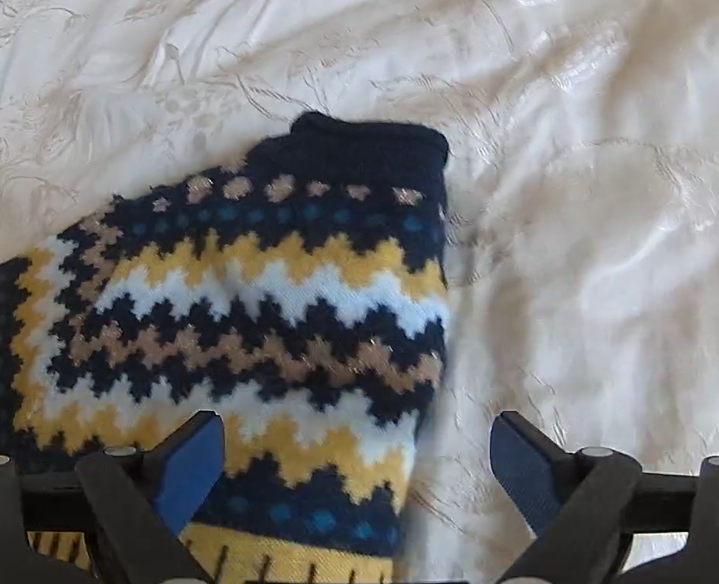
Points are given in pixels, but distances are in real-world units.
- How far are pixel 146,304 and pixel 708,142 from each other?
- 233 mm
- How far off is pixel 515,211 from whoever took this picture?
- 217 mm
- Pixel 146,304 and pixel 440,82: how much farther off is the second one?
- 41 mm
